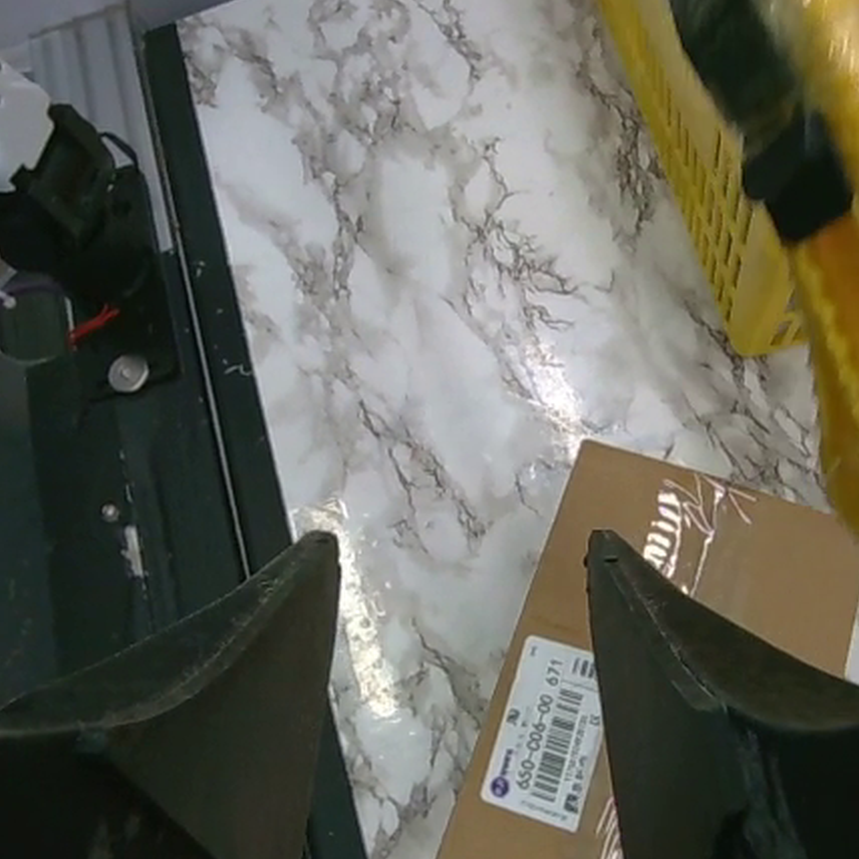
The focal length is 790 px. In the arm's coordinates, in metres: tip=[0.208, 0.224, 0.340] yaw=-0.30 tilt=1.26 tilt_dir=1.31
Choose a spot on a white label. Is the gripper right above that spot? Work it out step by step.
White label: at (550, 731)
Going straight down, the gripper lands at: (534, 678)
Offset right in the picture ≈ 0.007 m
Offset up in the picture ≈ -0.023 m
Picture right, in the arm's axes = (cos(yaw), sin(yaw)) = (cos(-0.30), sin(-0.30)) = (0.955, -0.296)
Picture up, in the arm's axes = (-sin(yaw), cos(yaw)) = (0.296, 0.955)
Move = offset right · picture right + offset up · picture up = 0.007 · (0.955, -0.296) + (-0.023) · (0.296, 0.955) = (0.000, -0.024) m
Target = tip + move = (0.208, 0.224) + (0.000, -0.024) = (0.208, 0.200) m
Distance to move = √(0.000² + (-0.024)²) = 0.024 m
Lined up (within 0.02 m)? 0.024 ≥ 0.02, so no
